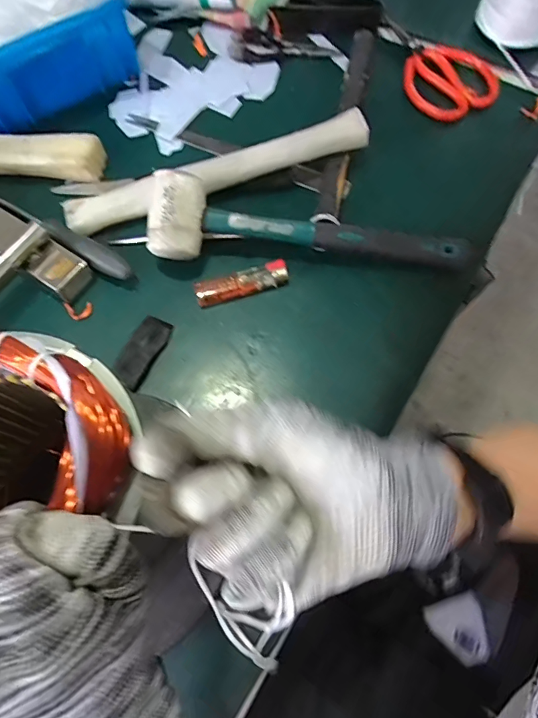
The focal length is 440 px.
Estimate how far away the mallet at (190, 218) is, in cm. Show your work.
Edges: (147, 234), (472, 247)
Real span: about 29.0 cm
Span in the image = sqrt((472 - 147)^2 + (247 - 234)^2) = 325 px
Distance = focal length * real span / span in the image = 440 * 29.0 / 325 = 39.3 cm
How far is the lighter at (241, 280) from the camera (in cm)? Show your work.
Edges: (196, 297), (288, 270)
Real span: about 8.8 cm
Span in the image = sqrt((288 - 196)^2 + (297 - 270)^2) = 96 px
Distance = focal length * real span / span in the image = 440 * 8.8 / 96 = 40.3 cm
